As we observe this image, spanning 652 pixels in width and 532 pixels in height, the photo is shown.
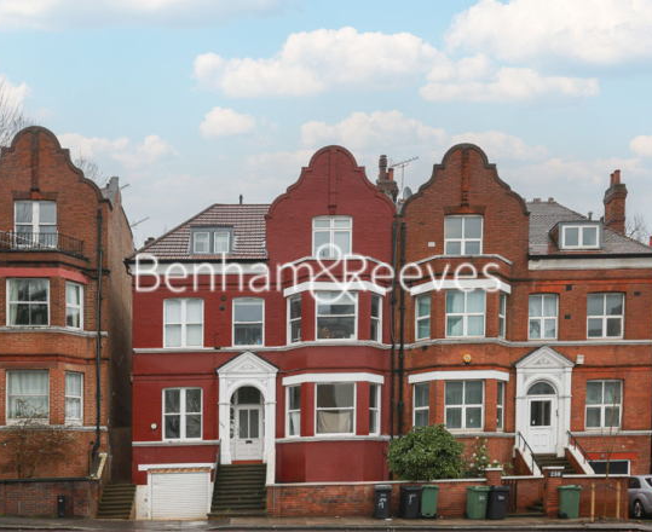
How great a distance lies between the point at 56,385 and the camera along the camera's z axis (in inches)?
1198

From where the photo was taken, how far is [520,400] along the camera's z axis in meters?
31.4

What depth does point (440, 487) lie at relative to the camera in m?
26.7

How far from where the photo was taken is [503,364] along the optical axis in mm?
31231

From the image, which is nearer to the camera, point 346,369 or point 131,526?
point 131,526

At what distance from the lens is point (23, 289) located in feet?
101

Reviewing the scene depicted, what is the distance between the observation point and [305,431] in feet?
99.7

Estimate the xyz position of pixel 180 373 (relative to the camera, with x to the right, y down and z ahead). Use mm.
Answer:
(-5051, 3725, 31757)

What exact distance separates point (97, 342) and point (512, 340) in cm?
1441

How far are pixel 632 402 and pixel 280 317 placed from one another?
1260cm

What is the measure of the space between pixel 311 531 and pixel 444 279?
10.6 metres

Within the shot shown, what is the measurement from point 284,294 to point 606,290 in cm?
1127

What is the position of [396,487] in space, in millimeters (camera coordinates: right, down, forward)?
(2050, 6487, 26702)

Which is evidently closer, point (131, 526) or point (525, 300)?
point (131, 526)

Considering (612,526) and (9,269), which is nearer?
(612,526)

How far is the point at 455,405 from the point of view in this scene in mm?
30721

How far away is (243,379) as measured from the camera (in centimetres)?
3170

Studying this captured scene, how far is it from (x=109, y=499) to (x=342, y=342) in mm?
9162

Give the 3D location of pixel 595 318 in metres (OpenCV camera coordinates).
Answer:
(9.46, 1.85, 32.16)

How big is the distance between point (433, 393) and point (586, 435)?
18.3 feet

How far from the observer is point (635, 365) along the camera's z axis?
1256 inches
